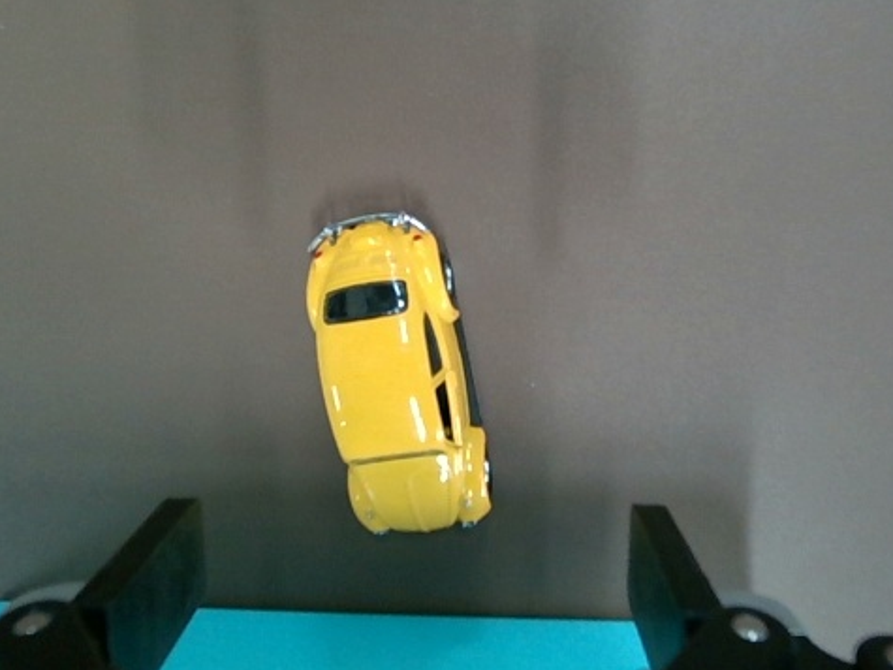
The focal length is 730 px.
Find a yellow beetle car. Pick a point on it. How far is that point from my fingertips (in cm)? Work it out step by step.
Where the fingertips would meet: at (422, 520), depth ≈ 16.4 cm
Yellow beetle car: at (401, 403), depth ≈ 22.0 cm
Ahead = object depth − fingertip depth = 22.0 − 16.4 = 5.6 cm
Right of the fingertips ≈ -1.0 cm
Down from the fingertips ≈ -1.5 cm
Distance = √(ahead² + right² + down²) = √(5.6² + (-1.0)² + (-1.5)²) = 5.9 cm
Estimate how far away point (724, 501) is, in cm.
24.9
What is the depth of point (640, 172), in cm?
23.0
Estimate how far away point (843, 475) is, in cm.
24.3
